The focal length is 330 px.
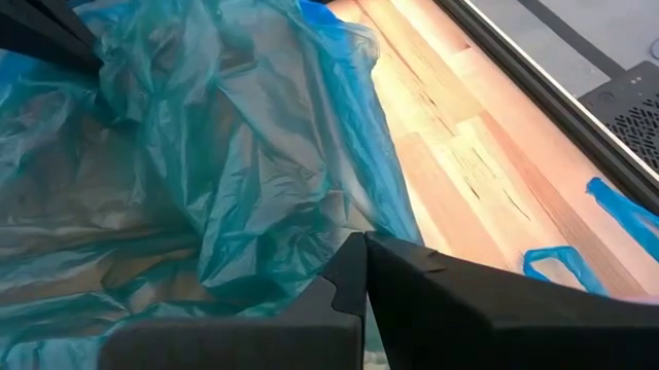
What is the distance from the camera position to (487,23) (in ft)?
1.506

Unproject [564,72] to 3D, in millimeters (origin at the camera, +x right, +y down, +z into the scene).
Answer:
(964, -471, 1352)

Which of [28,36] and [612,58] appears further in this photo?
[612,58]

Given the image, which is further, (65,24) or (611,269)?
(611,269)

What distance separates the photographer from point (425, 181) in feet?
1.261

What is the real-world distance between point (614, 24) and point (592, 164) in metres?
1.562

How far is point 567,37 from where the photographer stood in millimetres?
1427

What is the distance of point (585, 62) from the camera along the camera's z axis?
1.357 m

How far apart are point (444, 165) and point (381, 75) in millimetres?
166

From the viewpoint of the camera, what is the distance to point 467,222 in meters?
0.355

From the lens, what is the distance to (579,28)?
56.67 inches

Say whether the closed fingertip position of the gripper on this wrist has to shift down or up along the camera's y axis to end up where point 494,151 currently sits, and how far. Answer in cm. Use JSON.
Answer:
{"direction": "up", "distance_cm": 6.0}

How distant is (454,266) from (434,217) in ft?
1.013

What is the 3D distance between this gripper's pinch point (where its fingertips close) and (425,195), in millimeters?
285

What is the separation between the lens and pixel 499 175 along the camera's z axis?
0.372 m

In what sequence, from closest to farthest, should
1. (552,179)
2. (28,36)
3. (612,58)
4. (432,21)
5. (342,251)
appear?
(342,251) < (28,36) < (552,179) < (432,21) < (612,58)

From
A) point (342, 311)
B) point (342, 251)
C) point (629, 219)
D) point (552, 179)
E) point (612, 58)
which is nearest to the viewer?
point (342, 311)

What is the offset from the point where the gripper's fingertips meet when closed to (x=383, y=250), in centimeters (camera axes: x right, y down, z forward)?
(0.3, -0.2, -2.5)

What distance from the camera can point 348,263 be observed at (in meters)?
0.082

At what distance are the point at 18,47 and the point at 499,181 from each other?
411mm

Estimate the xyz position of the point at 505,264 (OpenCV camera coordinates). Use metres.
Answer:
(0.175, 0.078, 0.330)

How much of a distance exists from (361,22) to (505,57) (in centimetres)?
22.0

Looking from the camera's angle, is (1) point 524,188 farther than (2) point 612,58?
No

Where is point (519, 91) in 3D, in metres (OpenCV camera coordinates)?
(0.239, -0.120, 0.416)

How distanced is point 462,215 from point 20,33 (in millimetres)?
373

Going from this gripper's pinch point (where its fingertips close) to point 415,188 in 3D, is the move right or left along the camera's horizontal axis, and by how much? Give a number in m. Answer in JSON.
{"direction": "right", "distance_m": 0.088}

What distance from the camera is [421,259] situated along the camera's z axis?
74 millimetres
